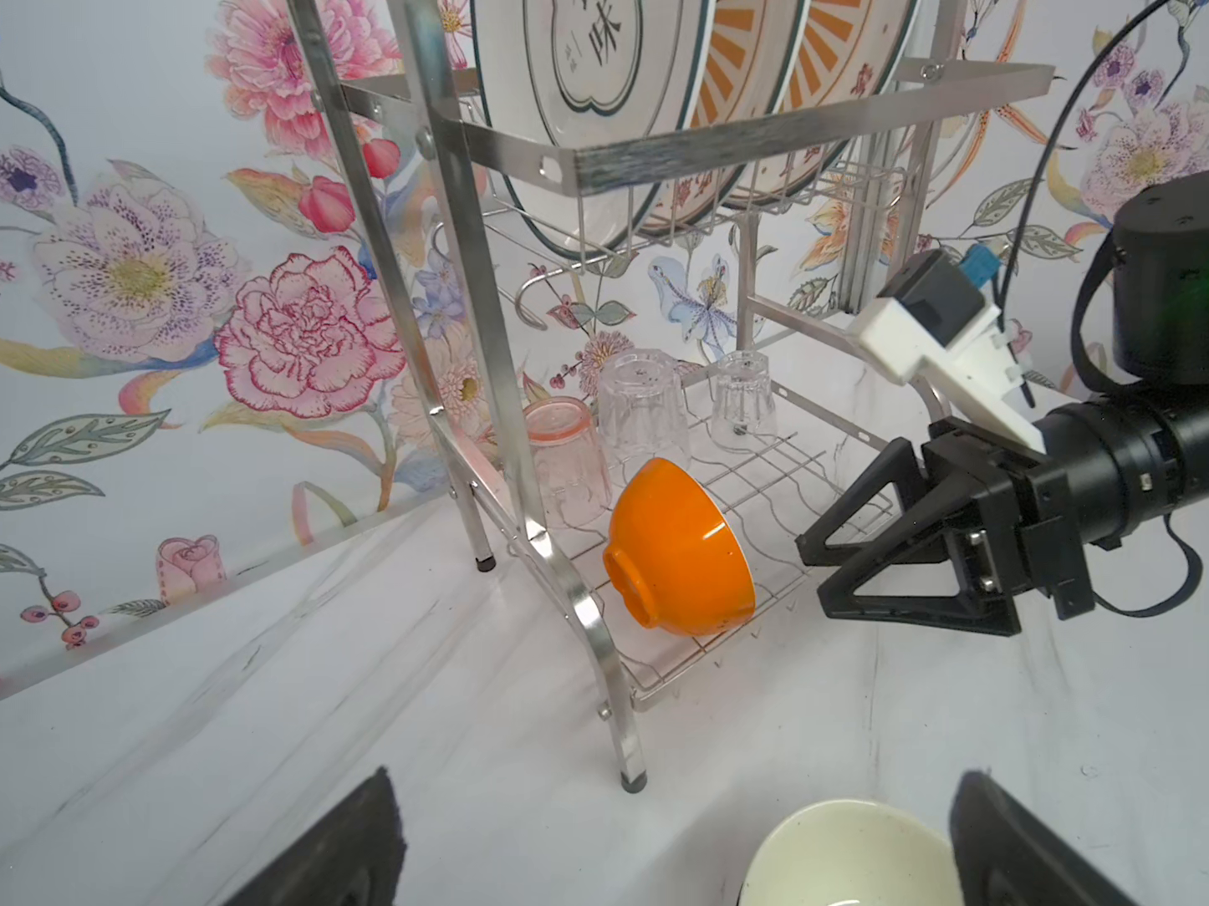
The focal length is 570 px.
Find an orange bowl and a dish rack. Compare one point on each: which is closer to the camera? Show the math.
Orange bowl: at (676, 562), depth ≈ 31.6 cm
Dish rack: at (865, 119), depth ≈ 21.7 cm
Compare the depths: 21.7 < 31.6
Closer to the camera: dish rack
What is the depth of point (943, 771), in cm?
35.3
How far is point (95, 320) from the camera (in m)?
0.399
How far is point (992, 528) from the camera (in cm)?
22.5
